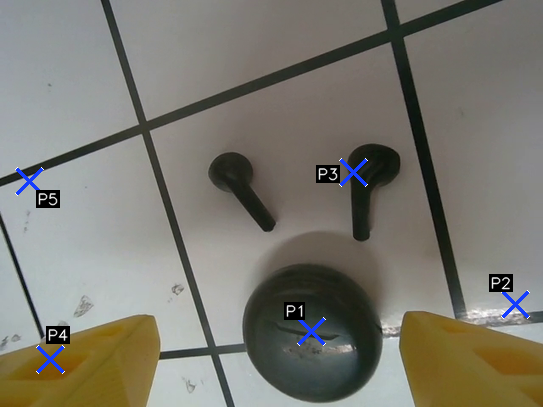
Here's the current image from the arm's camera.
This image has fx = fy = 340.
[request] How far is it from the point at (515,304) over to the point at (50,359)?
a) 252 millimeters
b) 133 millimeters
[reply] b) 133 millimeters
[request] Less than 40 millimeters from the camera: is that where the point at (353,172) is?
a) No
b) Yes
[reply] a) No
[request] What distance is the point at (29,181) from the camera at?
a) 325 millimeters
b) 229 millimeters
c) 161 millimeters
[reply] c) 161 millimeters
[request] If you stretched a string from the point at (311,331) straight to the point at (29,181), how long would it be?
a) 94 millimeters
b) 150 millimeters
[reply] b) 150 millimeters
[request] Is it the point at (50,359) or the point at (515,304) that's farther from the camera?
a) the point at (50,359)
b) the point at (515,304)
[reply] b) the point at (515,304)
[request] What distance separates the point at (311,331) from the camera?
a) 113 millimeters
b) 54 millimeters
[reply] a) 113 millimeters
